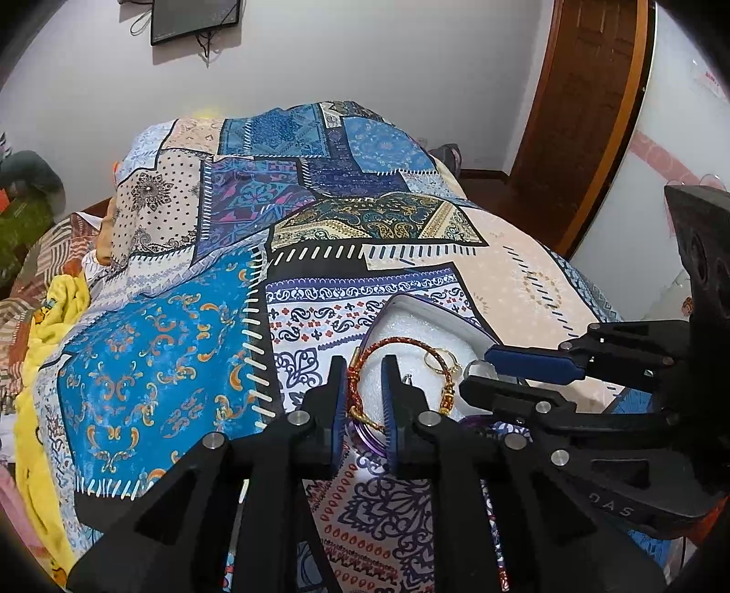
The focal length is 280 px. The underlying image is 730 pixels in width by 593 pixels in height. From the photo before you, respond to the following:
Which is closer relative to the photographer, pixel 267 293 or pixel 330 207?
pixel 267 293

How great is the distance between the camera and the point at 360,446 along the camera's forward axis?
0.468 feet

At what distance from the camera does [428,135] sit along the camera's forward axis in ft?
4.956

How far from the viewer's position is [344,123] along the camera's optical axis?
0.602 meters

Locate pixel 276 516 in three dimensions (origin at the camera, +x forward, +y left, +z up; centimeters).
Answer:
(4.2, 1.8, -4.5)

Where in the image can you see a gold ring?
[455, 366]

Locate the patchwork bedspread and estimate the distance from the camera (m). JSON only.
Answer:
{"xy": [174, 365], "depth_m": 0.160}

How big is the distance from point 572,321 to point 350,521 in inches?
10.86

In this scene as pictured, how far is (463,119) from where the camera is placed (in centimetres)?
148.0

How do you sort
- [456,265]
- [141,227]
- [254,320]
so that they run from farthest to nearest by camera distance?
1. [141,227]
2. [456,265]
3. [254,320]

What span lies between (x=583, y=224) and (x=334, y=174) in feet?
3.414

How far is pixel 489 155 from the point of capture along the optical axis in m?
1.789

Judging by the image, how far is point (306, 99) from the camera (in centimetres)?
111.1

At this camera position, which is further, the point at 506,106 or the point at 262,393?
the point at 506,106

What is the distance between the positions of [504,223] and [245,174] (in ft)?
1.467

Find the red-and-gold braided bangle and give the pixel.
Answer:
[358, 363]

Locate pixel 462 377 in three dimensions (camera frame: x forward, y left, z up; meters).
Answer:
(0.155, -0.058, -0.049)

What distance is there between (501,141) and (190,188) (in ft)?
6.857

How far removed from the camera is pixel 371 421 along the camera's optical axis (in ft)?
0.391

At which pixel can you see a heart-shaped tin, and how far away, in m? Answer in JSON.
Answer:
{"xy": [438, 310], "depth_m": 0.175}

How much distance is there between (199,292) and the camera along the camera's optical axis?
20.7cm
